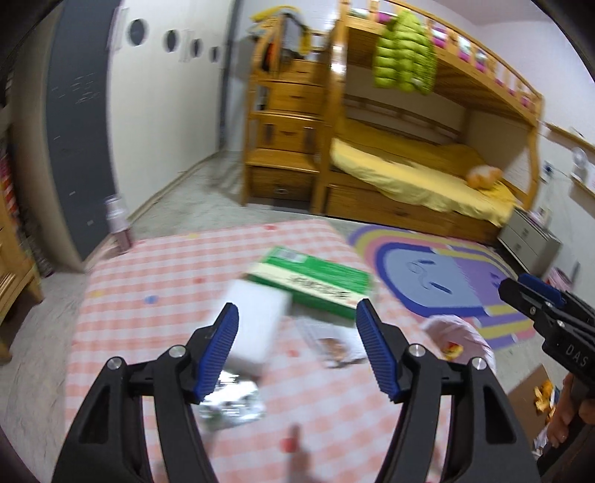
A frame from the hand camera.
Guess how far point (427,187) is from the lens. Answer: Roughly 1.19 m
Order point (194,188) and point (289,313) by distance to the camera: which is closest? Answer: Point (289,313)
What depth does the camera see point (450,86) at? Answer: Roughly 1.44 m
